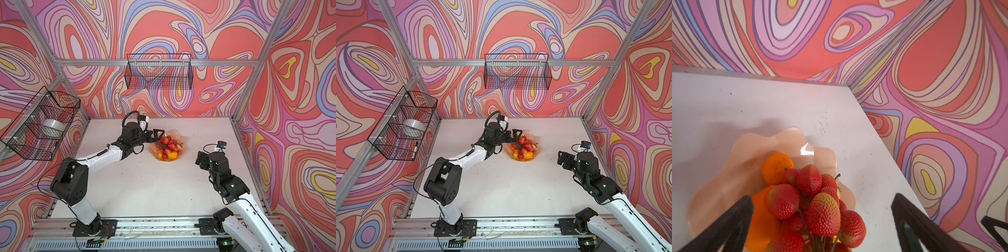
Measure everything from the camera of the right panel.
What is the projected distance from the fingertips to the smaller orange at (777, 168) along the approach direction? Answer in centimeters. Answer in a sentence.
Measured along the approach axis, the fingertips are short of the smaller orange at (777, 168) by 12.7 cm.
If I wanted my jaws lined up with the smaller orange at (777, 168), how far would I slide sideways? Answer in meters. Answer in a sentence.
Relative to the jaws, the side-to-side position of the smaller orange at (777, 168) is 0.071 m to the left.
